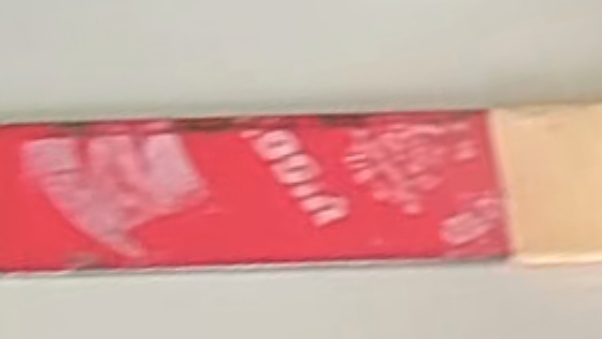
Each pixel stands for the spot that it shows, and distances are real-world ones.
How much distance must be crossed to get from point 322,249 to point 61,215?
0.055m

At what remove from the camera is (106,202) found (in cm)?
30.2

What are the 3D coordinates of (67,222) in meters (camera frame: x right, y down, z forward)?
(-0.049, 0.011, 0.298)

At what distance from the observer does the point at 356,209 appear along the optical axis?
30.6 centimetres

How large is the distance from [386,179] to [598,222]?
47mm

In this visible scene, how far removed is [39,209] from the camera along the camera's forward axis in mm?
300

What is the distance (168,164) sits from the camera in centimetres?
30.8

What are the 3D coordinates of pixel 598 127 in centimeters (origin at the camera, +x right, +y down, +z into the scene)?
(6.6, -0.9, 31.7)

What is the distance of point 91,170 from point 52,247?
2.0 centimetres

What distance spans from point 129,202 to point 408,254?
0.060 meters

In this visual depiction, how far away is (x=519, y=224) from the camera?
12.09 inches

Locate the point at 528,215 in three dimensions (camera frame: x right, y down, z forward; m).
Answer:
(0.049, 0.010, 0.308)

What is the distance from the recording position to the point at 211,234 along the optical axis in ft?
0.987

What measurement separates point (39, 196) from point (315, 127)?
0.062 meters

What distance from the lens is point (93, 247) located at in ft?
0.973

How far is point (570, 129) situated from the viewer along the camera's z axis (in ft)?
1.038

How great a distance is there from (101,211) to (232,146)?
0.032 meters

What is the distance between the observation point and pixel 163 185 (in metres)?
0.306
